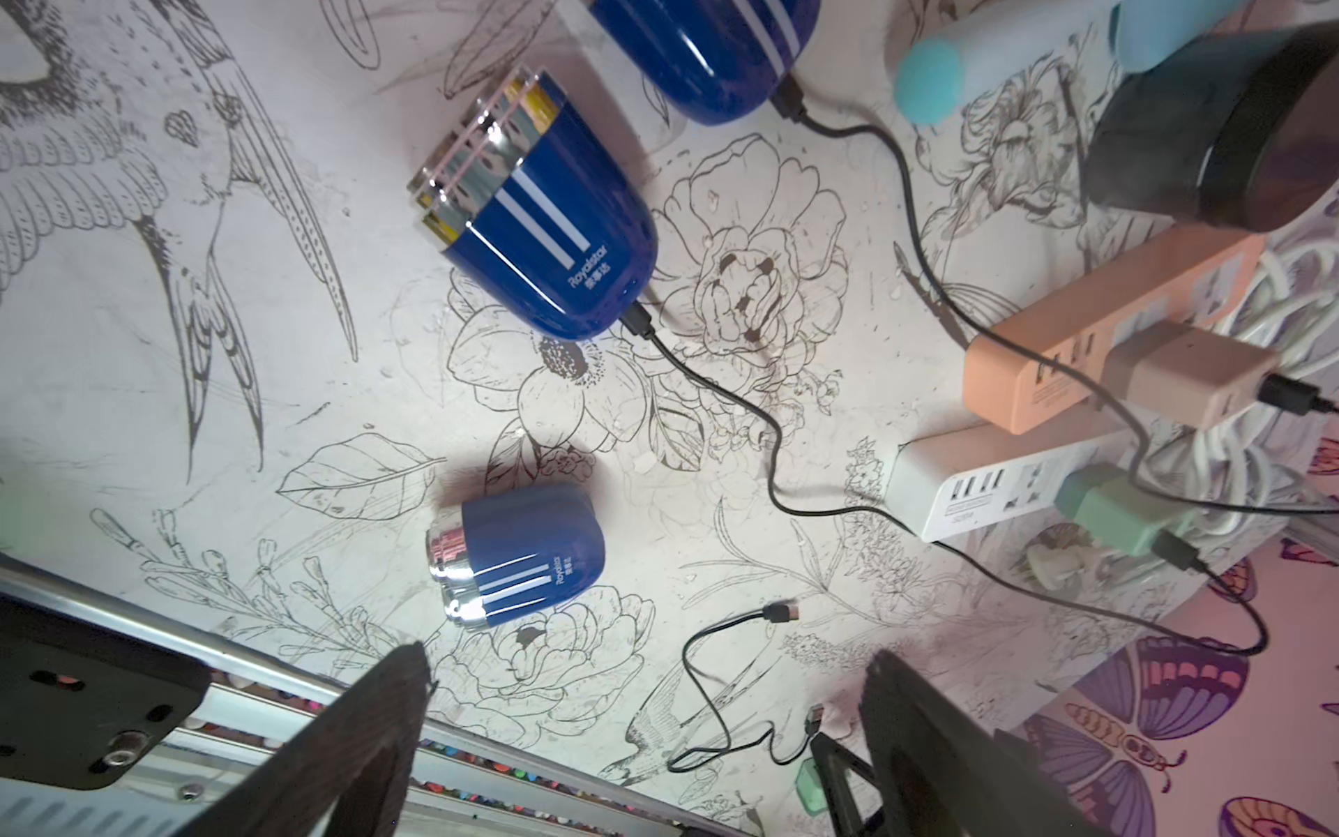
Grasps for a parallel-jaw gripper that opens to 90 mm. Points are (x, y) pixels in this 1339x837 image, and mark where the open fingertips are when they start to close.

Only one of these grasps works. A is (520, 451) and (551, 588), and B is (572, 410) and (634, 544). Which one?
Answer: A

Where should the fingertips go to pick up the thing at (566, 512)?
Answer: [[416, 563], [616, 506]]

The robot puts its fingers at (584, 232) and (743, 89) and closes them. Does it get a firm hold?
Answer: No

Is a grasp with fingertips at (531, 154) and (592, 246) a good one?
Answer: No

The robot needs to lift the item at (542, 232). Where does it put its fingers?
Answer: [[467, 307], [626, 126]]

